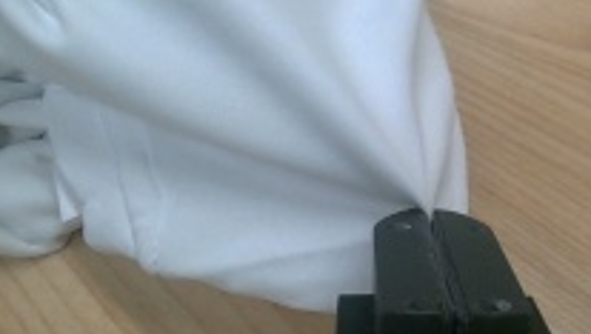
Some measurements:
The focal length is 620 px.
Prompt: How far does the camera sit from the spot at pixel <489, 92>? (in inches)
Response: 6.7 inches

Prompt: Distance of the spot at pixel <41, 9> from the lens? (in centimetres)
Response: 10.8 centimetres

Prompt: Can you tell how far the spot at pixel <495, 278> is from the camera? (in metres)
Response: 0.078 metres

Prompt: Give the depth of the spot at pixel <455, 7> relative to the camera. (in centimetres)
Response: 19.3 centimetres

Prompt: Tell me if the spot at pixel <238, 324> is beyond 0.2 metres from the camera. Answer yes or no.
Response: no

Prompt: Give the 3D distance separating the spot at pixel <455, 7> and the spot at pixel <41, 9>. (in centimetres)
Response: 12.6 centimetres

